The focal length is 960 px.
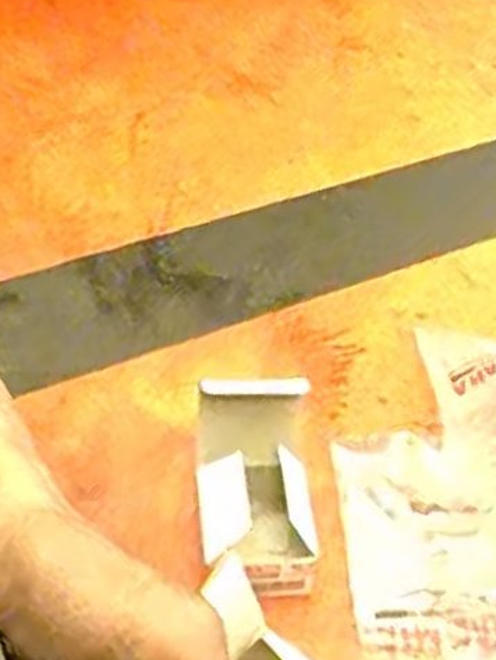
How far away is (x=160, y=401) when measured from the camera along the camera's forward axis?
0.590 metres

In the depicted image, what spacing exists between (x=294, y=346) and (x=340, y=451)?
0.274 feet

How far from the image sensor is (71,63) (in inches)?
32.96

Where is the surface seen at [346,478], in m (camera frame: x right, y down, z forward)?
(0.055, 0.083, 0.552)

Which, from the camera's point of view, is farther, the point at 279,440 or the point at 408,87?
the point at 408,87

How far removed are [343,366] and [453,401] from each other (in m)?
0.071

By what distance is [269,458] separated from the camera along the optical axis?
0.507 meters

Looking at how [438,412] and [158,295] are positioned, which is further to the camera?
[158,295]

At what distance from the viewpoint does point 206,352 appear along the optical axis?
2.002 feet

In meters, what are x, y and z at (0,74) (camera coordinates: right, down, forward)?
(-0.214, -0.221, 0.816)

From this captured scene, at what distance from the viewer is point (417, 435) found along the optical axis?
0.571 metres

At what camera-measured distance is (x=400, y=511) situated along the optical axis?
541 millimetres

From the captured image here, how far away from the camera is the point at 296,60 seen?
2.804ft

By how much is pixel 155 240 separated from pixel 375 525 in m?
0.264

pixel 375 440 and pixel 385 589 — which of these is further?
pixel 375 440

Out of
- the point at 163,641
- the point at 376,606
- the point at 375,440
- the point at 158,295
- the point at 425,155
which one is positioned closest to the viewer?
the point at 163,641

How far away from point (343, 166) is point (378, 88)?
11.4 cm

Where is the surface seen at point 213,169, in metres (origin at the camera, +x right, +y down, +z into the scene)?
(-0.027, -0.127, 0.749)

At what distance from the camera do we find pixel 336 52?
0.876 metres

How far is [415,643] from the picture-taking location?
19.25 inches

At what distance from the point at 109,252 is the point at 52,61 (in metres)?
0.262

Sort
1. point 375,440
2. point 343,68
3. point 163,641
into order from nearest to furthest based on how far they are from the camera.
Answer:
point 163,641, point 375,440, point 343,68

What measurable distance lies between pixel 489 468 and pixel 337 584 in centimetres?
11.6
